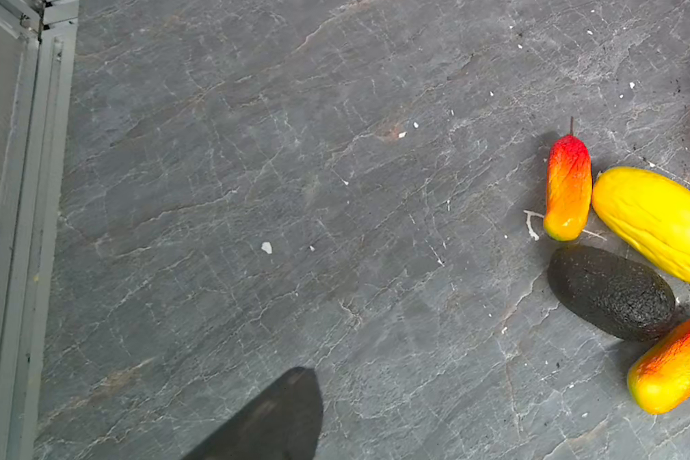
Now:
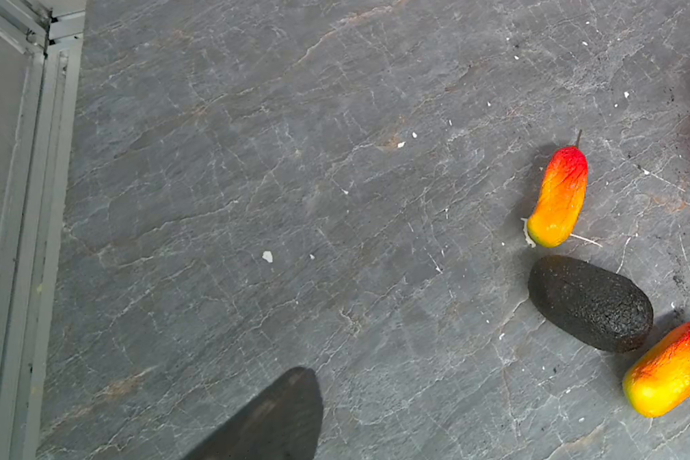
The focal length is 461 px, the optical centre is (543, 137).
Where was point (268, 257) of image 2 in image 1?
[267, 248]
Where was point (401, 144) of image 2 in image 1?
[402, 134]
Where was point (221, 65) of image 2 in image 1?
[218, 52]
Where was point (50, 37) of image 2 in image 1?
[45, 22]
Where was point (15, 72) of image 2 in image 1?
[9, 58]
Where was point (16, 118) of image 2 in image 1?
[11, 105]
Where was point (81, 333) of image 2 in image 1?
[78, 324]
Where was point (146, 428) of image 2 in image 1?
[145, 420]
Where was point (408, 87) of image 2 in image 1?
[409, 75]
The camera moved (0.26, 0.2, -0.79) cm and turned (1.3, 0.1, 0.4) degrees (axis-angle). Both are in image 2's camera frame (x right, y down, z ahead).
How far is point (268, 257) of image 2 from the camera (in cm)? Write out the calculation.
Same point in image 1: (267, 248)
Lens distortion: small, but non-square pixels can throw off triangulation
Depth by eye ≈ 36.6 cm
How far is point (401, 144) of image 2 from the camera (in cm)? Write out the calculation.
Same point in image 1: (402, 134)
Lens distortion: small
Corrected for the turn = (402, 134) rotated by (-1.3, -0.1, -0.4) degrees = (401, 145)
Disparity in y = 145 - 144 = 1 px, too small to triangulate
Depth by eye ≈ 41.6 cm
